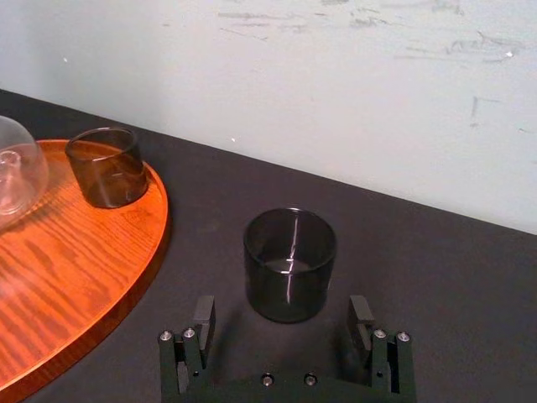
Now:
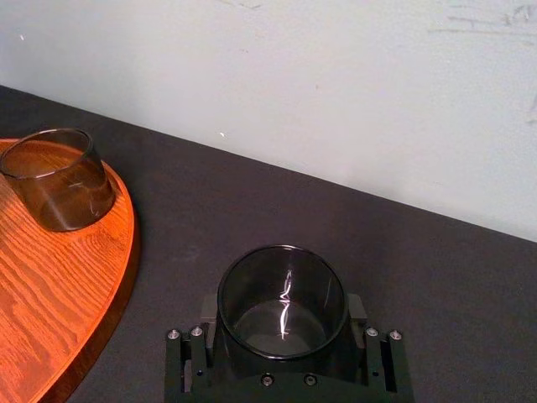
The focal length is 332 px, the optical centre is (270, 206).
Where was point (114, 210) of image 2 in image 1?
[148, 193]
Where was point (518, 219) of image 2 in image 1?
[471, 204]
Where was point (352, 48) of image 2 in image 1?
[338, 69]
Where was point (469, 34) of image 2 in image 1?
[422, 59]
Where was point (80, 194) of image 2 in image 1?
[124, 177]
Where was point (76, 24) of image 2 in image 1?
[116, 50]
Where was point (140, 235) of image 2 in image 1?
[170, 212]
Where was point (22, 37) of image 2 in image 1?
[65, 59]
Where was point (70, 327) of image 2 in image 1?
[122, 272]
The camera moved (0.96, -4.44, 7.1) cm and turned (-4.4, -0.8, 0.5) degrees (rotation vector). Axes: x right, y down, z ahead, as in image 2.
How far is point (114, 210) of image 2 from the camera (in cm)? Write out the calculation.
Same point in image 1: (148, 193)
Lens distortion: small
Corrected for the turn = (148, 193) rotated by (4.4, 0.8, -0.5) degrees = (152, 169)
Disparity in y = 169 - 210 = -41 px
Pixels from centre = 169 - 206 = -37 px
Depth = (focal length * move down - pixels from centre * move ahead) / disparity = (332 * (-4.44) - (-37) * 7.1) / (-41) = (-1474.08 - (-262.7)) / (-41) = -1211.38 / (-41) = 29.5 cm
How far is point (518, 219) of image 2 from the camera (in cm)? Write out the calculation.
Same point in image 1: (471, 204)
Lens distortion: small
Corrected for the turn = (471, 204) rotated by (4.4, 0.8, -0.5) degrees = (478, 177)
Disparity in y = 177 - 219 = -42 px
Pixels from centre = 177 - 206 = -29 px
Depth = (focal length * move down - pixels from centre * move ahead) / disparity = (332 * (-4.44) - (-29) * 7.1) / (-42) = (-1474.08 - (-205.9)) / (-42) = -1268.18 / (-42) = 30.2 cm
